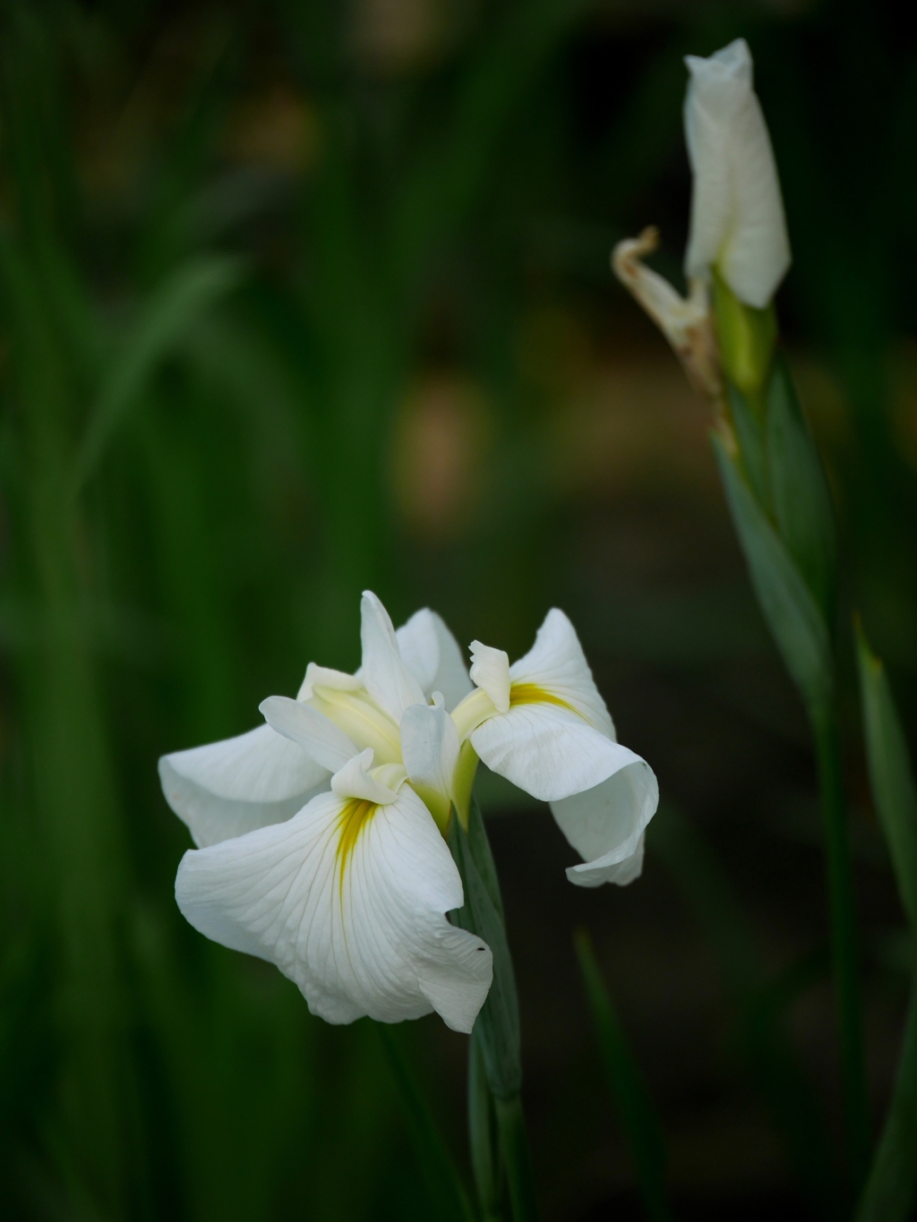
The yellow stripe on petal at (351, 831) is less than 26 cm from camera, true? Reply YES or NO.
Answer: NO.
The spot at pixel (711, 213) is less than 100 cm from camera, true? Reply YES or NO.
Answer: YES.
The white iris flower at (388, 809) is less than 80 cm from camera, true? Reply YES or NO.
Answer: YES.
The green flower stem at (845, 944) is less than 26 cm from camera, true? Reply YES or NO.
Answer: NO.
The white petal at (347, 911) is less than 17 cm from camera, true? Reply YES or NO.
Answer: NO.
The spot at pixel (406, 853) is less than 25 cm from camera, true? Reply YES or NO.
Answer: NO.
